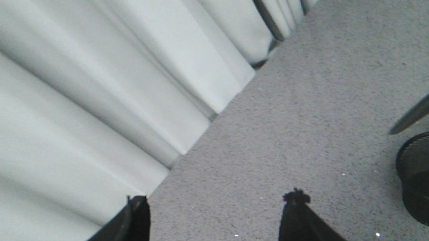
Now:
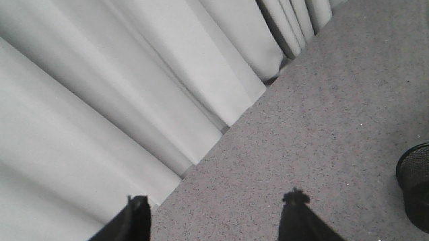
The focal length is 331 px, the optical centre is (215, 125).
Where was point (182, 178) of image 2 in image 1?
[170, 169]
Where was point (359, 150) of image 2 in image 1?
[354, 137]
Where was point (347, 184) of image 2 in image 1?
[342, 173]
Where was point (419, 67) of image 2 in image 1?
[415, 48]
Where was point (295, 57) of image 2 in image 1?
[284, 39]
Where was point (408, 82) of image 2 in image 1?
[404, 64]
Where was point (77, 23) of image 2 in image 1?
[45, 6]
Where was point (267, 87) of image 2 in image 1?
[256, 71]
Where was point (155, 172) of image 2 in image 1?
[141, 165]
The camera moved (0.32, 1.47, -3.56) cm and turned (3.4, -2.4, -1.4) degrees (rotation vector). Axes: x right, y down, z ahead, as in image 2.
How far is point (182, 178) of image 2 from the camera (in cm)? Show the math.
In image 1: (170, 169)
Lens distortion: small
With the camera's turn undone = (170, 169) rotated by (-3.4, 2.4, 1.4) degrees = (182, 188)
Parallax in y = 188 − 178 = 10 px
Pixels from centre = 188 − 125 = 63 px
Depth = (focal length × move down − pixels from centre × move ahead) / parallax = (331 × 1.47 − 63 × (-3.56)) / 10 = (486.57 − (-224.28)) / 10 = 710.85 / 10 = 71.1 cm
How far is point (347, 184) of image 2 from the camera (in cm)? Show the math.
In image 1: (342, 173)
Lens distortion: small
With the camera's turn undone = (342, 173) rotated by (-3.4, 2.4, 1.4) degrees = (358, 198)
Parallax in y = 198 − 184 = 14 px
Pixels from centre = 198 − 125 = 73 px
Depth = (focal length × move down − pixels from centre × move ahead) / parallax = (331 × 1.47 − 73 × (-3.56)) / 14 = (486.57 − (-259.88)) / 14 = 746.45 / 14 = 53.3 cm
